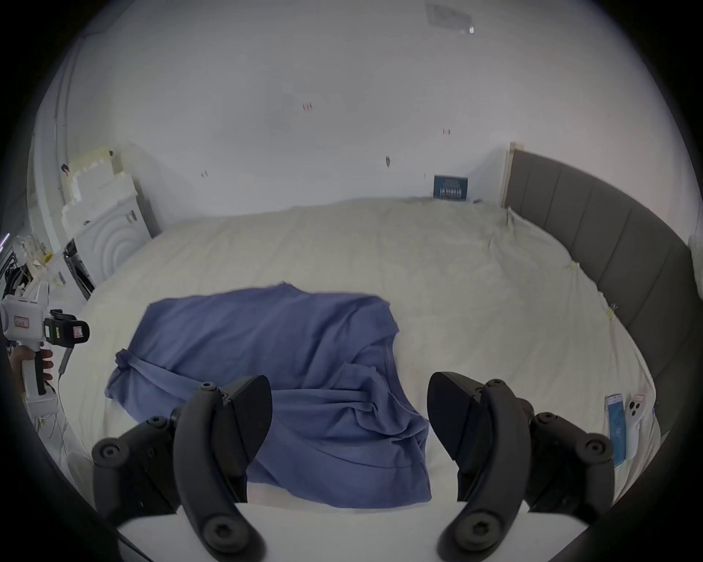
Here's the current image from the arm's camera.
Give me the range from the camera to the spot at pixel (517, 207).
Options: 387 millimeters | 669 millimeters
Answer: 669 millimeters
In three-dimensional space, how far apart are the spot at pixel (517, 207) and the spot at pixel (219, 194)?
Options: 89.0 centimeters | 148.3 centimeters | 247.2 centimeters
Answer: 148.3 centimeters
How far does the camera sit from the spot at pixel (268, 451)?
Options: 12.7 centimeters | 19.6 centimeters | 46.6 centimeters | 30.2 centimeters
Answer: 19.6 centimeters
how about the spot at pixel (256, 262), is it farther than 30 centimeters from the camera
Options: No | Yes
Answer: Yes
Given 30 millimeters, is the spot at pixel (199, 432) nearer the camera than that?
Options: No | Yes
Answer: No
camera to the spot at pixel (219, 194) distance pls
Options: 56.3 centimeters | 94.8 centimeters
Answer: 94.8 centimeters
